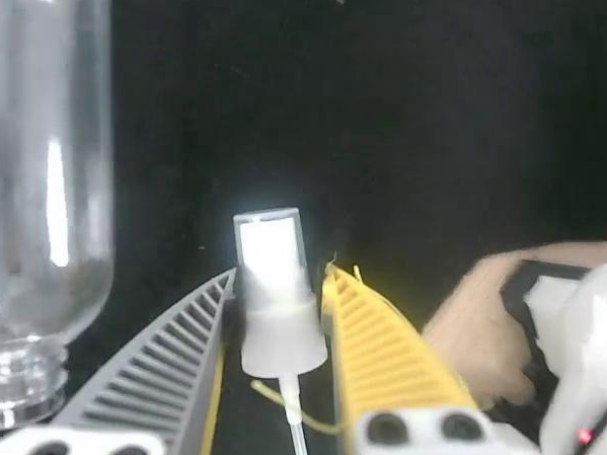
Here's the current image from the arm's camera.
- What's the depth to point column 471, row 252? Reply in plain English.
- Measured from the camera, point column 471, row 252 is 15.0 cm away.
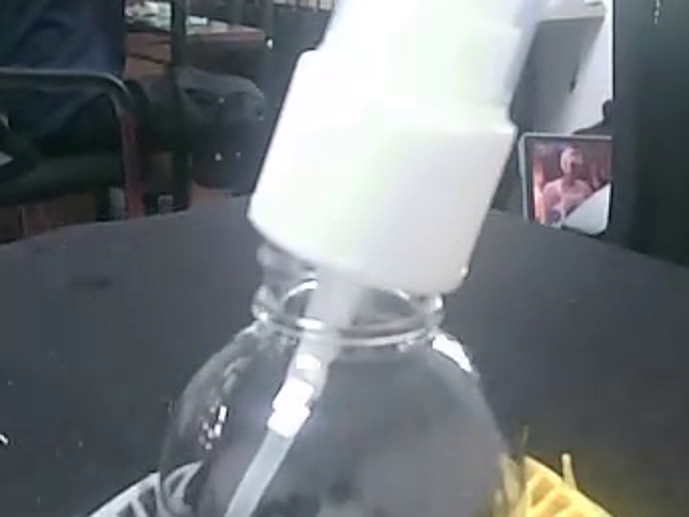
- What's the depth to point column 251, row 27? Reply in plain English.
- Measured from the camera, point column 251, row 27 is 246.5 cm away.
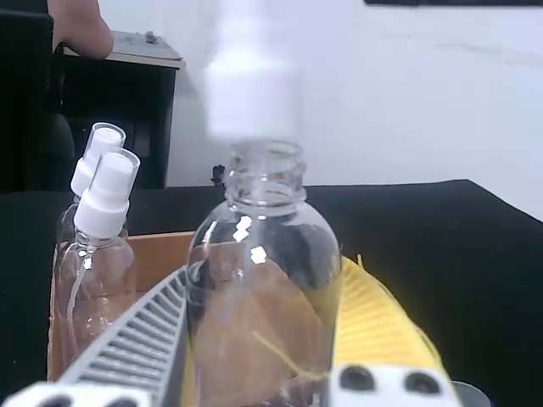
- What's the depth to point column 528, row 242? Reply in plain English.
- Measured from the camera, point column 528, row 242 is 56.8 cm away.
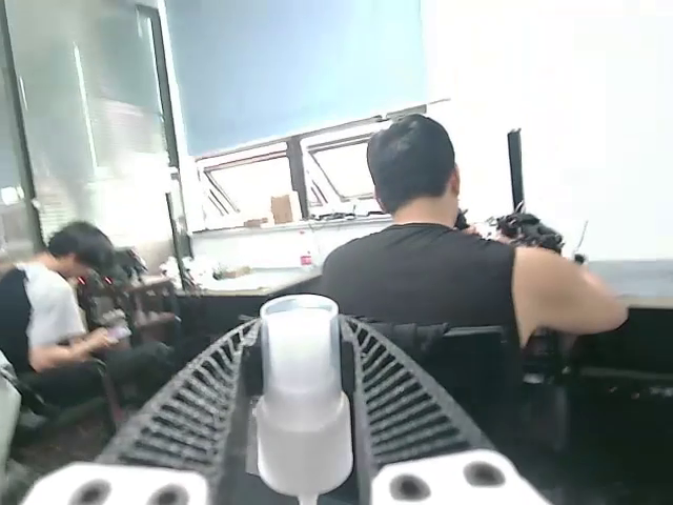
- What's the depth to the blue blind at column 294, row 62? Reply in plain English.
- Measured from the camera, the blue blind at column 294, row 62 is 269.1 cm away.
